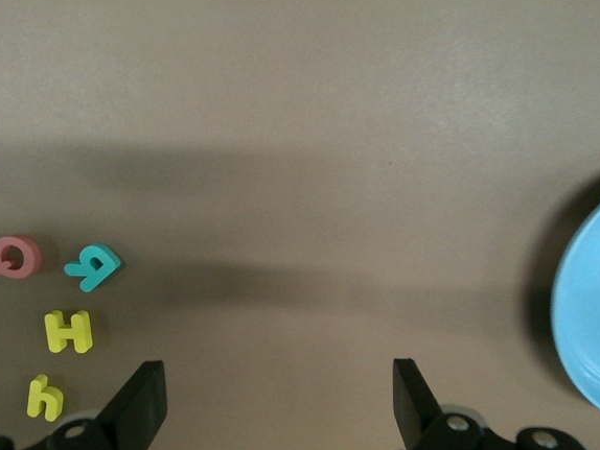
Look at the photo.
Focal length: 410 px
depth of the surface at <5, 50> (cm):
27
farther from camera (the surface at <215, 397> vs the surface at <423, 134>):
surface at <215, 397>
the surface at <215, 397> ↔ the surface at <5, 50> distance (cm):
29
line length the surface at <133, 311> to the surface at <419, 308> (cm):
21
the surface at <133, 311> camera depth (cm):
31
